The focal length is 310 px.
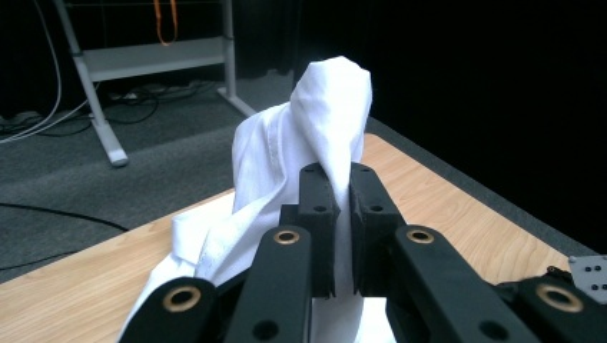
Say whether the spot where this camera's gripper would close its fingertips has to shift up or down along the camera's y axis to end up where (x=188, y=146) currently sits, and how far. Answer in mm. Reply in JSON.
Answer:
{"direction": "up", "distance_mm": 136}

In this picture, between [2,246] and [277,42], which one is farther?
[277,42]

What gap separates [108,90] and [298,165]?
2070 mm

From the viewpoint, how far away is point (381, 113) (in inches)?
67.79

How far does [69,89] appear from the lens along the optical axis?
157.4 cm

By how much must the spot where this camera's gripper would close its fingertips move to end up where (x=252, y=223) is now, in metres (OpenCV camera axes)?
(-0.031, 0.014, 0.016)

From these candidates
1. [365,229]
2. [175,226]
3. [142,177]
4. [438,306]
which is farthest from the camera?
[142,177]

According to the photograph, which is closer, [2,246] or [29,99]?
[2,246]

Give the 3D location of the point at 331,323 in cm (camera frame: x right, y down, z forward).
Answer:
(0.9, 4.9, 9.9)

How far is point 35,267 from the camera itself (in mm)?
987

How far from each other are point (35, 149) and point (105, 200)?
530 mm

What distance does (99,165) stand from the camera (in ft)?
4.543

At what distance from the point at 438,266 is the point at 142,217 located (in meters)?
1.307

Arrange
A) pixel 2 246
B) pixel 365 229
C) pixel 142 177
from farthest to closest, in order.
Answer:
pixel 142 177 > pixel 2 246 > pixel 365 229

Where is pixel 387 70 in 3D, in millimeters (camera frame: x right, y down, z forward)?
(425, -519, 1588)

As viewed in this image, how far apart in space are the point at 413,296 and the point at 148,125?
6.053ft

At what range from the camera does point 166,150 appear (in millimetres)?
1515

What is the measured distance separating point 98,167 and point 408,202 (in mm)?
1381

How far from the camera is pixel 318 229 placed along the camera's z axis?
3.08 inches

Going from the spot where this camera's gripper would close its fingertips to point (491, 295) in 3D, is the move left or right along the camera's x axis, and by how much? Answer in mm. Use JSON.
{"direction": "right", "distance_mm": 23}

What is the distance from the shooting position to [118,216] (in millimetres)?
1177

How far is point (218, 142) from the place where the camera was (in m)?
1.618

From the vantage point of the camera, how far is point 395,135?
5.788ft

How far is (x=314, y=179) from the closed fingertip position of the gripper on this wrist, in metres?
0.018

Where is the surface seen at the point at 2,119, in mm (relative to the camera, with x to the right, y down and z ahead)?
(-1502, -263, 1539)

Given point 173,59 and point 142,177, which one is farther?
point 173,59

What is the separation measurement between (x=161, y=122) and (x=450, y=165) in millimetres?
1544
